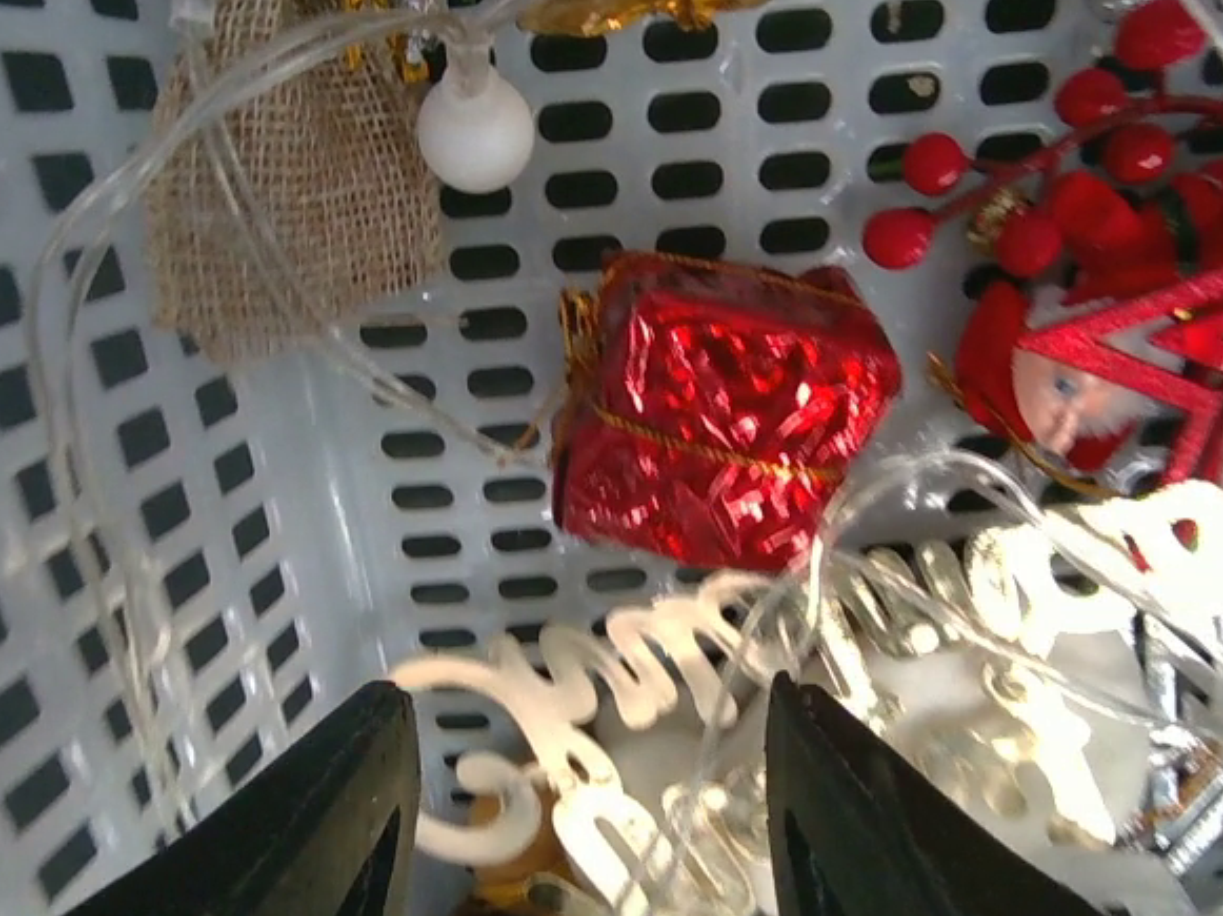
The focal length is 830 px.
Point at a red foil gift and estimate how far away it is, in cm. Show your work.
Pixel: (731, 386)
Edges: (571, 401), (874, 426)
Size in the image = sqrt((874 - 571)^2 + (426 - 401)^2) = 304 px
Real size: about 3.8 cm
Distance = focal length * real size / size in the image = 830 * 3.8 / 304 = 10.4 cm
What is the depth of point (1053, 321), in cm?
11.1
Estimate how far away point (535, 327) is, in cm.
12.7
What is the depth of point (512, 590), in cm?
14.3
